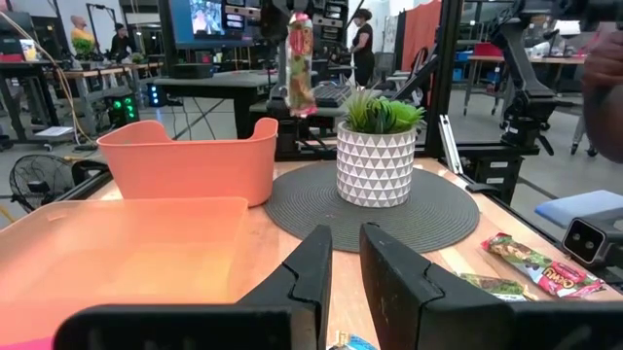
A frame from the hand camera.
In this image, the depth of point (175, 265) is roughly 15.1in.
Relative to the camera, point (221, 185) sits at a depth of 19.3in.
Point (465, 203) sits 21.1in from the camera.
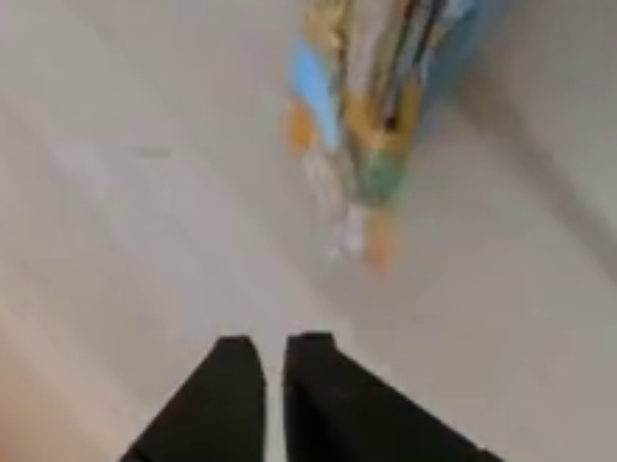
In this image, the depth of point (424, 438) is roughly 3.1in.
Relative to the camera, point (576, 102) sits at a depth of 5.3in.
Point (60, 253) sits 8.1in from the camera.
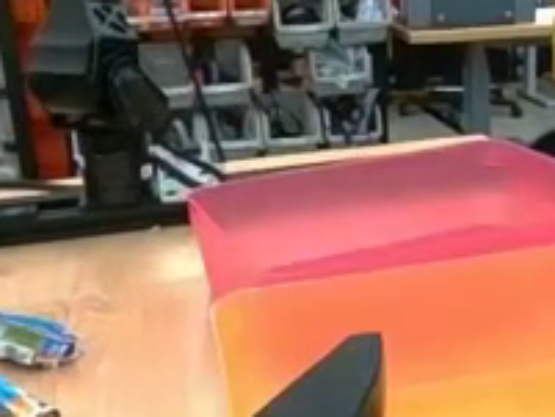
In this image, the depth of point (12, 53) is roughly 102.0in.
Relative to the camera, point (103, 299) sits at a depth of 24.7in.
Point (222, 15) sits 89.8in from the camera.
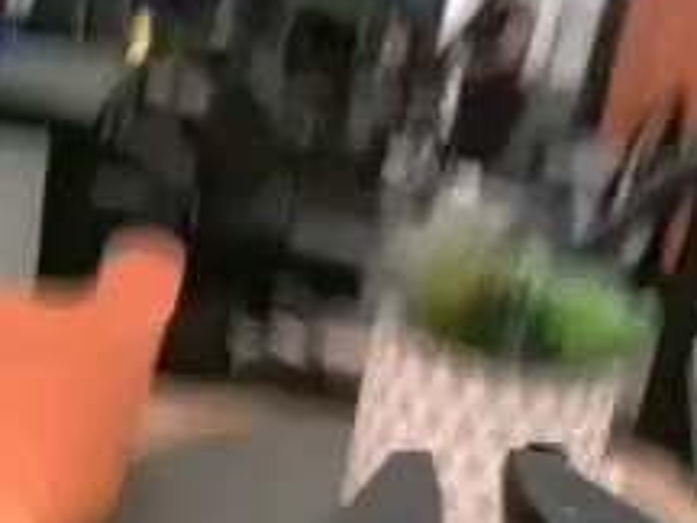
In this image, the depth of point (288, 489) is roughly 23.9in.
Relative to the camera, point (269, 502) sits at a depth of 23.0in.
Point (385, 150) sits 23.6in from the camera.
